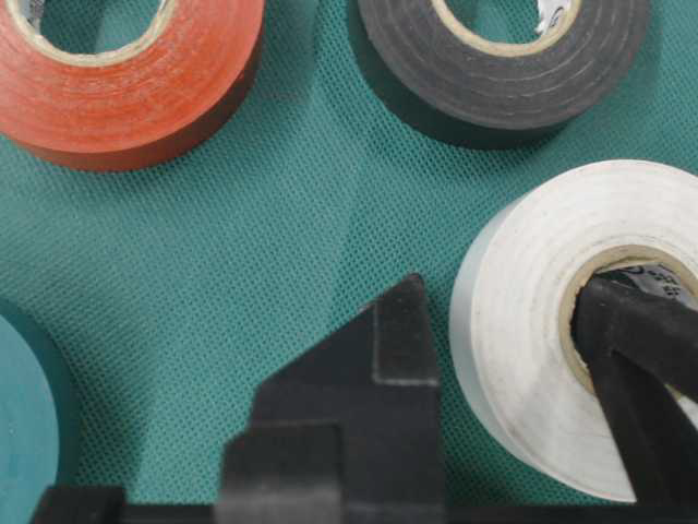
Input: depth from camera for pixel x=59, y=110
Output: 0.149 m
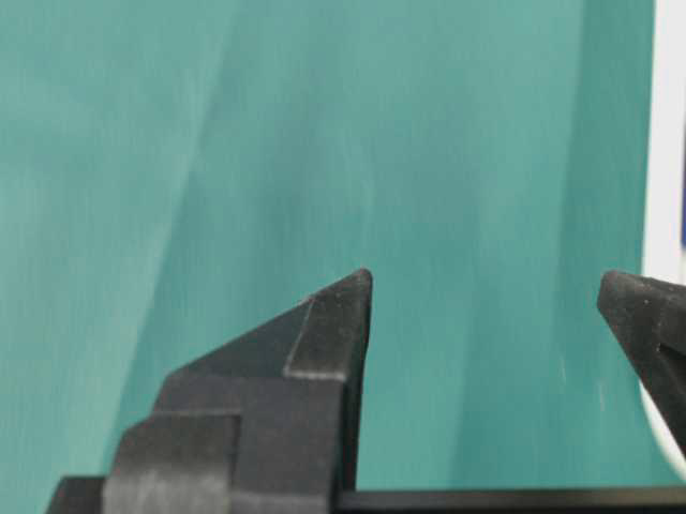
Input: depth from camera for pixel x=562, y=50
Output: 0.298 m
